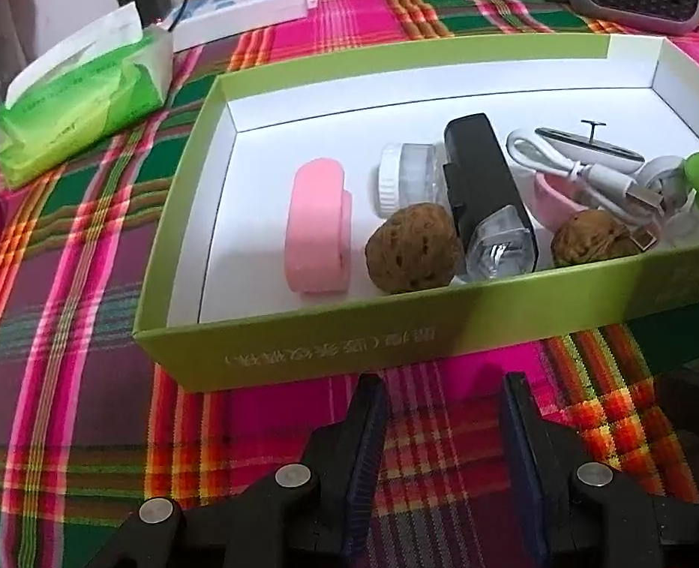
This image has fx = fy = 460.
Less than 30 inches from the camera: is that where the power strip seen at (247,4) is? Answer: yep
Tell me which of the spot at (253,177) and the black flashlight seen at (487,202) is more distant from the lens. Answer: the spot at (253,177)
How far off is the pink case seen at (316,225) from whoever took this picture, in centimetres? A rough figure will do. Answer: 15 centimetres
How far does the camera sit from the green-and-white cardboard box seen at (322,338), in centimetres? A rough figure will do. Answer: 12 centimetres
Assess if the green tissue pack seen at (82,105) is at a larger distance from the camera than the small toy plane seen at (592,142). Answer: yep
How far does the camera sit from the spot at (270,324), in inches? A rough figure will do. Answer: 4 inches
